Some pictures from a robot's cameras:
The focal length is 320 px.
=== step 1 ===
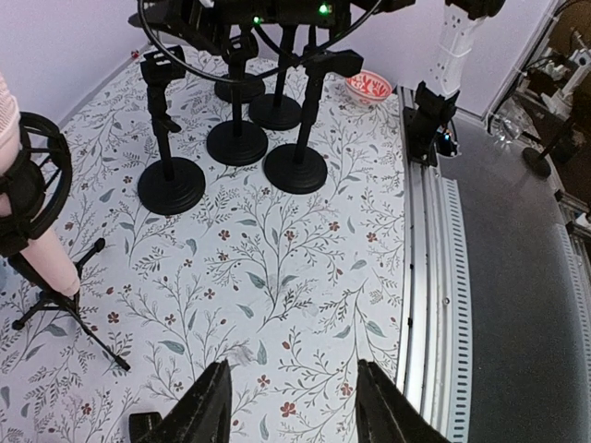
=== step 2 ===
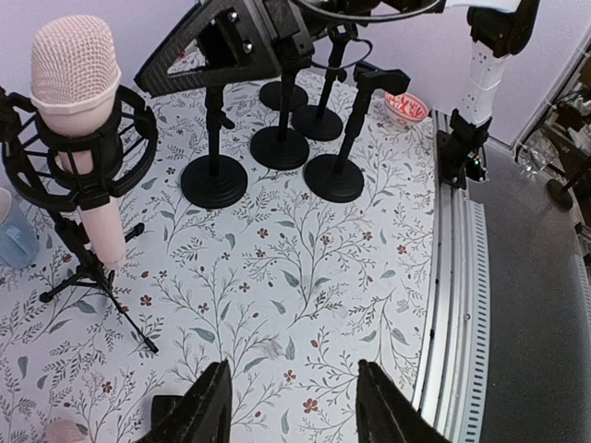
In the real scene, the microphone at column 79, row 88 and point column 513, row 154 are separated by 1017 mm, point to point.
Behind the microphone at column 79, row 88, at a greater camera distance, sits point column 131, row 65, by 520 mm.
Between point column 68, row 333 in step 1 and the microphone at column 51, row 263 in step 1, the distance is 207 mm.
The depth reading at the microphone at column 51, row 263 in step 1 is 195 mm.
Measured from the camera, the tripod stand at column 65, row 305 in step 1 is 292 mm away.
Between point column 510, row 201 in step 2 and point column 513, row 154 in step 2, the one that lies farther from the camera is point column 513, row 154 in step 2.
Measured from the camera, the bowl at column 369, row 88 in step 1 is 705 mm away.
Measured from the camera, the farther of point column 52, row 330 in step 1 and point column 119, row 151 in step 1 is point column 119, row 151 in step 1.
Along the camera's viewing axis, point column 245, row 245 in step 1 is 447 mm out.
